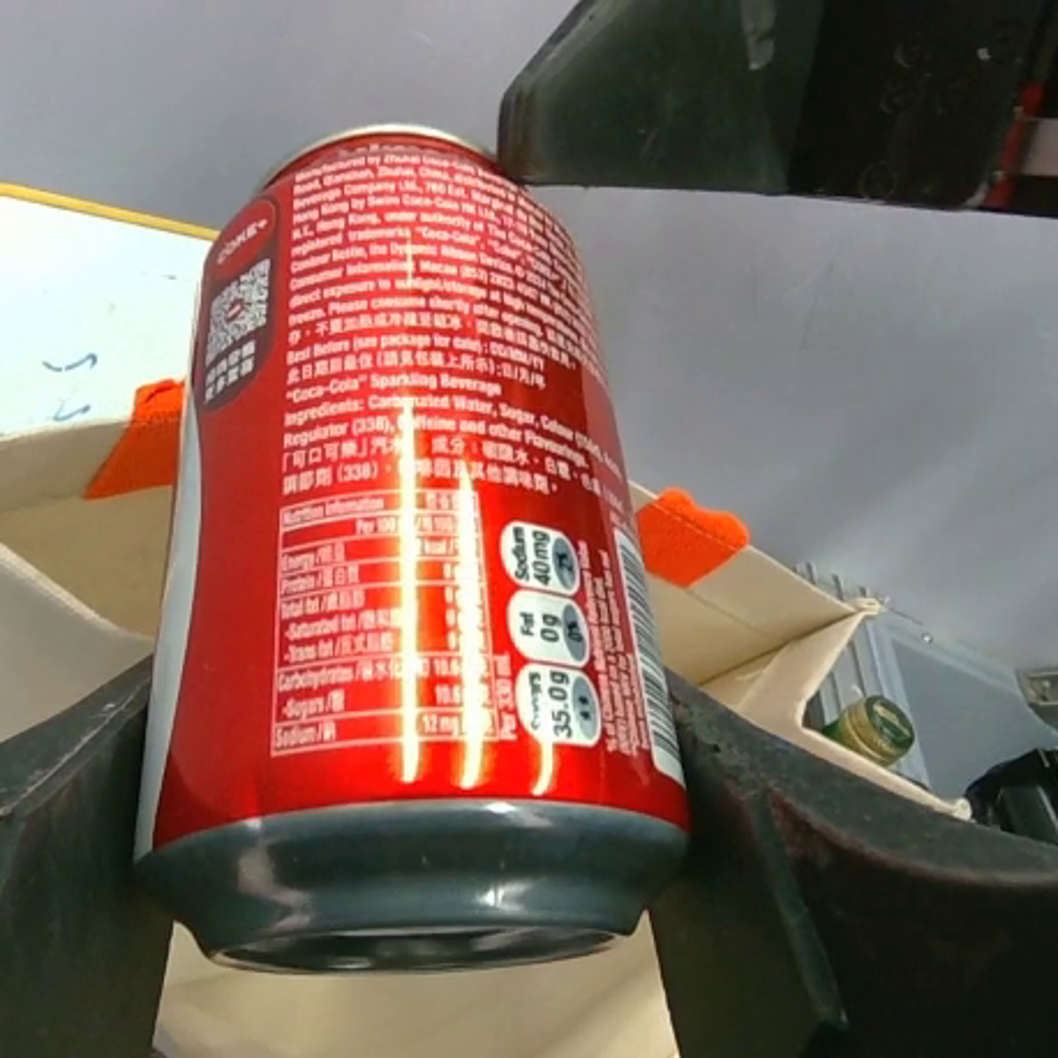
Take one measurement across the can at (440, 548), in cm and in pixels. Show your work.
Real span ≈ 5.8 cm
Edge pixels: (172, 548), (638, 548)
Span in pixels = 638 - 172 = 466 px
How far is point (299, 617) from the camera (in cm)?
9.4
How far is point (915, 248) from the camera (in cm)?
57.4
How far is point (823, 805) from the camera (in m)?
0.082
